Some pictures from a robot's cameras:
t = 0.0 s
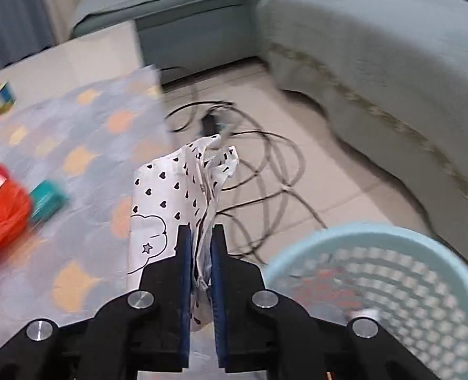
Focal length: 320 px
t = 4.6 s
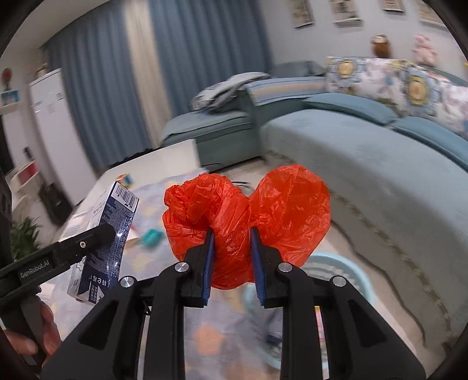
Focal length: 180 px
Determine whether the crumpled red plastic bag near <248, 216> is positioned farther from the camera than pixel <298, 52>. no
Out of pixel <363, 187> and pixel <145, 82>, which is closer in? pixel <363, 187>
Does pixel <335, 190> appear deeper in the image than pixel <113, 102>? no
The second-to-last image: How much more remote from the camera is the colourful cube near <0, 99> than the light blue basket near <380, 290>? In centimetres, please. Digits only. 18.1
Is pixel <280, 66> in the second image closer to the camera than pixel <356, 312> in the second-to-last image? no
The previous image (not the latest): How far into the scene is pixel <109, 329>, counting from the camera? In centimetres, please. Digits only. 7.1
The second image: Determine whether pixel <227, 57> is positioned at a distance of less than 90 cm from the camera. no
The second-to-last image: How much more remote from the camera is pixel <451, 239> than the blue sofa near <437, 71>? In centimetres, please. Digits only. 11.0
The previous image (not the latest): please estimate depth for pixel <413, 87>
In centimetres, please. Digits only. 57.1
